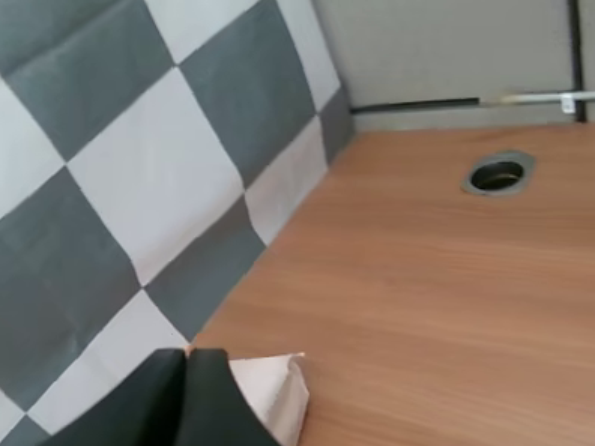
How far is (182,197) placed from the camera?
574mm

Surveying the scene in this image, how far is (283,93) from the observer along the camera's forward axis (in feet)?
2.22

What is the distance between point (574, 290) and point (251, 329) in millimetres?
295

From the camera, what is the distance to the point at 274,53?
2.176ft

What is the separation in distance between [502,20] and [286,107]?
0.25 metres

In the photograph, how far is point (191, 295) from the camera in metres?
0.61

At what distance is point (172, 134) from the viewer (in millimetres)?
557

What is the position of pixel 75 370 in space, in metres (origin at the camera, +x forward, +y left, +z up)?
(0.511, 0.201, -0.134)

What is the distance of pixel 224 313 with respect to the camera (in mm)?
624

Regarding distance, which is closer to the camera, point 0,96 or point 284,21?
point 0,96

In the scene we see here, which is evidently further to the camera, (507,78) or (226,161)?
(507,78)

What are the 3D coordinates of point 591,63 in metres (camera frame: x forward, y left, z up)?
(0.629, -0.300, 0.163)

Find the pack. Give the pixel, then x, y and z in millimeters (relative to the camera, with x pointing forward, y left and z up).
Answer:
(274, 394), at (429, 18, -128)

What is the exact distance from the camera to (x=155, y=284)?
0.57m

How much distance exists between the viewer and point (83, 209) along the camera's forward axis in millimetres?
486

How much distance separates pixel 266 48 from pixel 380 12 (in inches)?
5.81

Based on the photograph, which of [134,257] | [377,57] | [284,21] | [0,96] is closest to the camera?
[0,96]

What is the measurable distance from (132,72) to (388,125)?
0.39 meters
